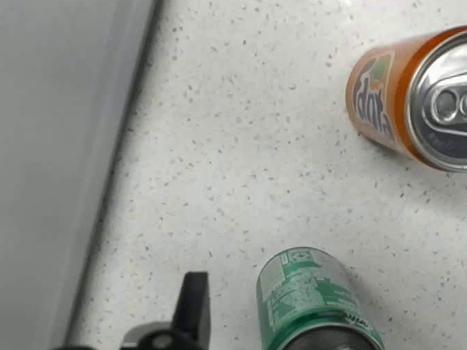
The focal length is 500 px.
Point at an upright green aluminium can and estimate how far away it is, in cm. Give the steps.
Position in the image: (315, 300)
Opposite edges: (259, 332), (365, 316)
Apparent span = √((365 − 259)² + (332 − 316)²) = 107 px
Physical span ≈ 5.2 cm
Depth = focal length × physical span / apparent span = 500 × 5.2 / 107 = 24.3 cm
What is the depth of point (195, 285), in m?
0.148
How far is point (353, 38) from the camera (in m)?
0.280
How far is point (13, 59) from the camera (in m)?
0.273
